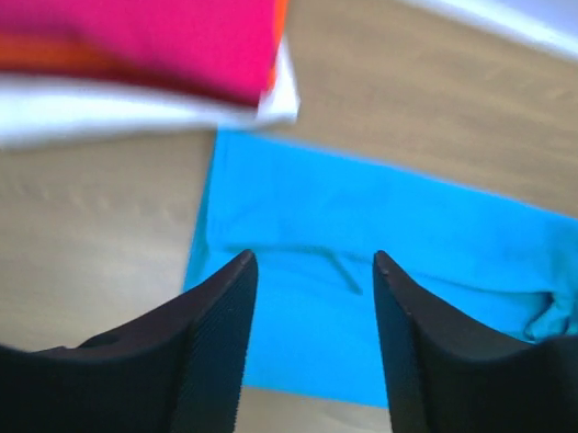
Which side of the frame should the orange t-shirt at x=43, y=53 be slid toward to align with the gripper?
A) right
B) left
A
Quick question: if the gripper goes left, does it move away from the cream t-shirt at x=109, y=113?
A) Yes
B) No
B
